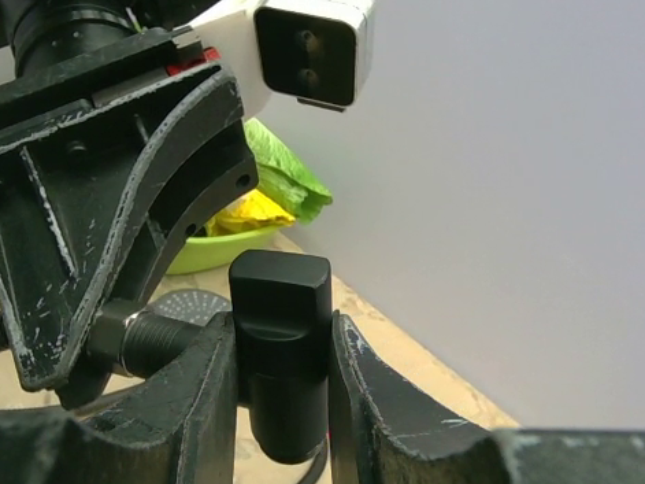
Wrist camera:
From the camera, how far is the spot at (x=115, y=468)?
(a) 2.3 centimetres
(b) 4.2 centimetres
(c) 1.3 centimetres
(b) 4.2 centimetres
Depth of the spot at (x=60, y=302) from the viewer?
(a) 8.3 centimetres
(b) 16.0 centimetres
(b) 16.0 centimetres
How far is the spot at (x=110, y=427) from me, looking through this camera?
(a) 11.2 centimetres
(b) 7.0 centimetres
(b) 7.0 centimetres
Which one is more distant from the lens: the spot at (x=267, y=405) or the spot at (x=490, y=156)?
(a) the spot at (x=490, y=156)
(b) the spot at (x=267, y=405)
(a) the spot at (x=490, y=156)
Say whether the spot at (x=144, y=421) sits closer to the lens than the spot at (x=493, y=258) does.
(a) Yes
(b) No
(a) Yes
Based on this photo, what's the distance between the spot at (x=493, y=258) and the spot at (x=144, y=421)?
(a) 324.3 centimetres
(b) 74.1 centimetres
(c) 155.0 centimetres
(b) 74.1 centimetres
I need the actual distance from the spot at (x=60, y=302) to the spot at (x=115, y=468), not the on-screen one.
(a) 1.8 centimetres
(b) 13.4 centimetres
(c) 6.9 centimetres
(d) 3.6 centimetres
(b) 13.4 centimetres
